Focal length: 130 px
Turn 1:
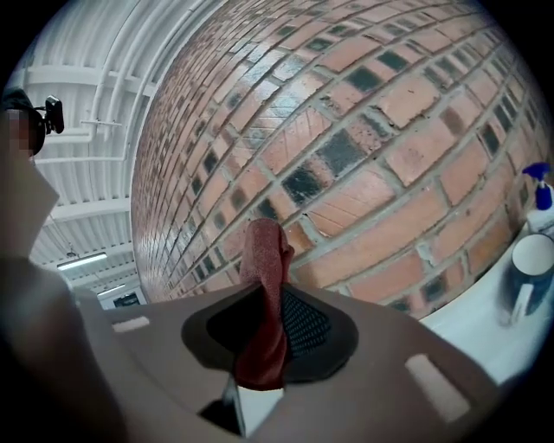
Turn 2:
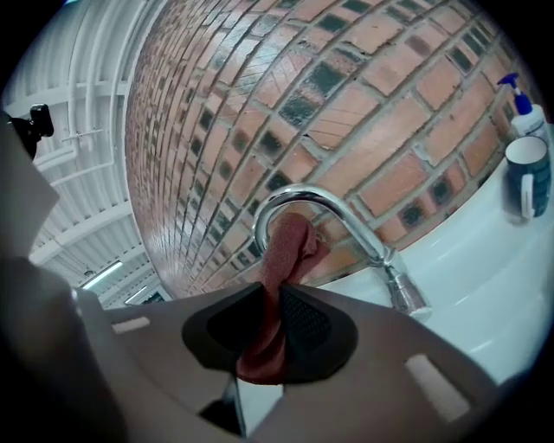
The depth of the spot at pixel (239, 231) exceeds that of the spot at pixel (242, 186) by 6.5 cm.
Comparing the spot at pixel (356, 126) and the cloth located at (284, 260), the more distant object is the spot at pixel (356, 126).
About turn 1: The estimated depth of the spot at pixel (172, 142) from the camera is 35.5 cm.
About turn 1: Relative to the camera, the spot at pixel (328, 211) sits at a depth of 17.0 cm.
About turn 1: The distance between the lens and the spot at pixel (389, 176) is 12.7 cm.
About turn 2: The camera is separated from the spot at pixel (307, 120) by 17.0 cm.
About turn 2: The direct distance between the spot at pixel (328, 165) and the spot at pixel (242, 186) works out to 17.7 cm.
